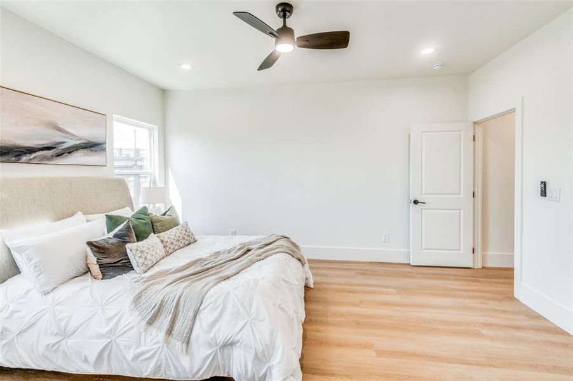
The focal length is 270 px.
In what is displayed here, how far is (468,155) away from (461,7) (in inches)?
78.5

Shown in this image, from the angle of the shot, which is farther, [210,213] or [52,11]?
[210,213]

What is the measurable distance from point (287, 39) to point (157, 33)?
136cm

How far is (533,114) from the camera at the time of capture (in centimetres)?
252

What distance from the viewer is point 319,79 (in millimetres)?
3787

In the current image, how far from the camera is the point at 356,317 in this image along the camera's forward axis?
93.4 inches

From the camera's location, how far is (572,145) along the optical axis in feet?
7.04

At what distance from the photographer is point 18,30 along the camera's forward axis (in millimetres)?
2238

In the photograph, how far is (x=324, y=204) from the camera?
13.2 feet

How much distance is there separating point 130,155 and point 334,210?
3003 millimetres

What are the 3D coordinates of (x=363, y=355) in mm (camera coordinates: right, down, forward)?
(542, 1171, 1887)

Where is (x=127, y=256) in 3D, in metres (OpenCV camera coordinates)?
(-1.20, 0.50, 2.02)

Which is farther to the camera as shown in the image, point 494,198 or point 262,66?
point 494,198

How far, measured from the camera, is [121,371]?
1.57m

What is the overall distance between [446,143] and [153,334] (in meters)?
3.85

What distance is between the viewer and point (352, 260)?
3.96 meters

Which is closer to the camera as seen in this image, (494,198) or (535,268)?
(535,268)

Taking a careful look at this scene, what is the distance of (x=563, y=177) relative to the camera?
2.23 metres

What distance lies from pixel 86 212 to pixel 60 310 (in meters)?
1.27

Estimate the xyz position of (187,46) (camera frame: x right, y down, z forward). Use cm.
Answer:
(-103, -150, 276)

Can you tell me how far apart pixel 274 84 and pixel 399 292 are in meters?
3.23

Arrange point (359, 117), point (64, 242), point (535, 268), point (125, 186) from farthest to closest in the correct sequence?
point (359, 117) > point (125, 186) > point (535, 268) > point (64, 242)

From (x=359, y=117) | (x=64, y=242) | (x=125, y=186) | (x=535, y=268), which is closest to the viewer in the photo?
(x=64, y=242)
